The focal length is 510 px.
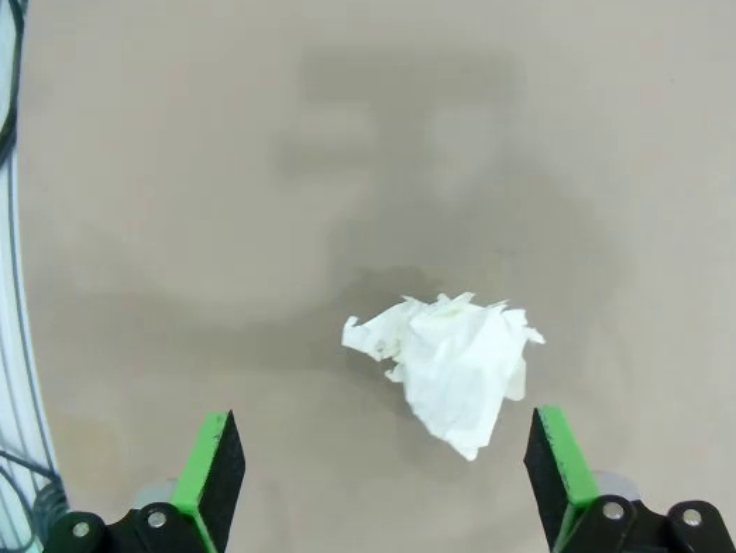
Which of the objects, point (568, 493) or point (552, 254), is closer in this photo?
point (568, 493)

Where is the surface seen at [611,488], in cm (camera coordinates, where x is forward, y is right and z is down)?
(9.7, 5.3, 4.7)

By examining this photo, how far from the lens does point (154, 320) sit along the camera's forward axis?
198 millimetres

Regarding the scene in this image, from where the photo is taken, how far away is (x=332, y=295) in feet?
0.633

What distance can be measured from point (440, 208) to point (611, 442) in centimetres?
12.9

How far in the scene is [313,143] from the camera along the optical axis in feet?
0.595

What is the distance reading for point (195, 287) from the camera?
0.194 meters

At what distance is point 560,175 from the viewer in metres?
0.180

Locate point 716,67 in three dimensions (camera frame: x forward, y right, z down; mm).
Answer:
(167, 145, -89)

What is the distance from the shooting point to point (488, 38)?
0.560 ft

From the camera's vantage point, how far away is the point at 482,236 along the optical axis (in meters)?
0.186

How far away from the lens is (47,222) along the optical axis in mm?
191

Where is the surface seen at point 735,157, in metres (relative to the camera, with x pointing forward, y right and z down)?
(0.174, 0.156, -0.051)

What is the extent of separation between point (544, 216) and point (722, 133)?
9.1 centimetres

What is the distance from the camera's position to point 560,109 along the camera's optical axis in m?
0.175

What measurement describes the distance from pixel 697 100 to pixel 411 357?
0.156 metres

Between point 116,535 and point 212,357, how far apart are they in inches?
4.56

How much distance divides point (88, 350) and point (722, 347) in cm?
28.4

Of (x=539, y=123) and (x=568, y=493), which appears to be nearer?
(x=568, y=493)

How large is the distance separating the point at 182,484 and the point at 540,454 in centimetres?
8.6
